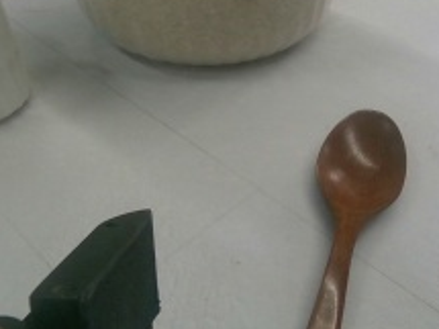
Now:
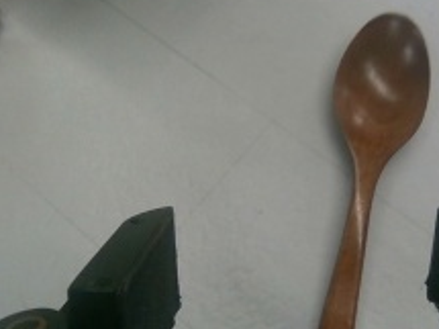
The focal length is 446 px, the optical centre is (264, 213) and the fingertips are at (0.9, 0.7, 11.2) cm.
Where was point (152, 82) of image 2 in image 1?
[150, 153]
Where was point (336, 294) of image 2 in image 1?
out of view
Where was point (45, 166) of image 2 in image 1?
[31, 208]
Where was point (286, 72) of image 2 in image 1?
[275, 154]
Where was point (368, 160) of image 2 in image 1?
[348, 217]
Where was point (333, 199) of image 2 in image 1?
[313, 256]
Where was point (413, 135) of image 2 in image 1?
[393, 203]
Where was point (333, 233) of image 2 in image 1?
[311, 287]
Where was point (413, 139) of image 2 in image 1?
[393, 208]
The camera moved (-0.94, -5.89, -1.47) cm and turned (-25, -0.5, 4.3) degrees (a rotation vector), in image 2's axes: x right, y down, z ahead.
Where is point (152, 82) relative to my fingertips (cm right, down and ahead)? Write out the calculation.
In image 1: (150, 153)
Lens distortion: small
With the camera's turn undone = (150, 153) rotated by (25, 0.5, -4.3) degrees = (122, -61)
Shift in y = -61 − 82 = -143 px
Pixels from centre = -61 − 213 = -274 px
Depth = (focal length × move down − pixels from centre × move ahead) ÷ shift = (446 × (-5.89) − (-274) × (-1.47)) ÷ (-143) = (-2626.94 − 402.78) ÷ (-143) = -3029.72 ÷ (-143) = 21.2 cm
Right of the camera = (x − centre x) × depth ÷ focal length = (152 − 264) × 21.2 ÷ 446 = -5.3 cm
Down from the camera = (y − centre y) × depth ÷ focal length = (82 − 213) × 21.2 ÷ 446 = -6.2 cm
Offset = (right, down, depth) − fingertips = (-5.3, -6.2, 21.2) − (0.9, 0.7, 11.2) = (-6.2, -6.9, 10.0) cm
Between the fingers? no
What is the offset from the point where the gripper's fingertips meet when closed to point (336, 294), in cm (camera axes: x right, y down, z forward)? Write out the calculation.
In image 1: out of view, so can't triangulate
Estimated depth ≈ 17.7 cm
Right of the camera = (x − centre x) × depth ÷ focal length = (336 − 264) × 17.7 ÷ 446 = 2.9 cm
Down from the camera = (y − centre y) × depth ÷ focal length = (294 − 213) × 17.7 ÷ 446 = 3.2 cm
Offset = (right, down, depth) − fingertips = (2.9, 3.2, 17.7) − (0.9, 0.7, 11.2) = (2.0, 2.5, 6.5) cm
Between the fingers? no
